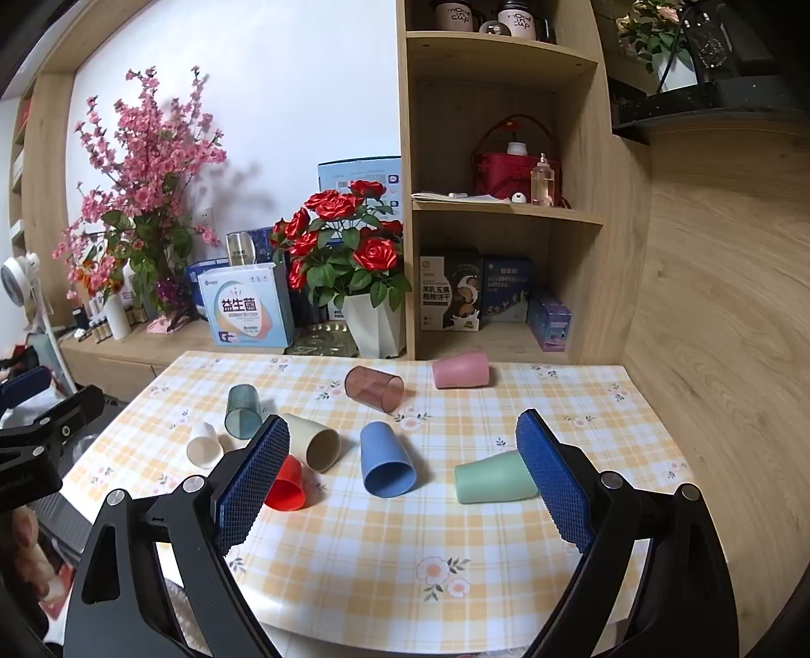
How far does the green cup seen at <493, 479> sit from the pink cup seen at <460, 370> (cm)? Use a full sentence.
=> The 3D distance between the pink cup seen at <460, 370> and the green cup seen at <493, 479> comes to 26.8 cm.
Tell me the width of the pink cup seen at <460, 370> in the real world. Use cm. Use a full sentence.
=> The real-world width of the pink cup seen at <460, 370> is close to 6.6 cm.
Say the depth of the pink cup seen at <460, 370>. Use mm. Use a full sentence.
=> The pink cup seen at <460, 370> sits 595 mm from the camera.
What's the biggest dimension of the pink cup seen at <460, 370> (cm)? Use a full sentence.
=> Tip to tip, the pink cup seen at <460, 370> measures about 11.0 cm.
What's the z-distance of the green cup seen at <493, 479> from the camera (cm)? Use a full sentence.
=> Seen from the camera, the green cup seen at <493, 479> lies at a depth of 35.2 cm.
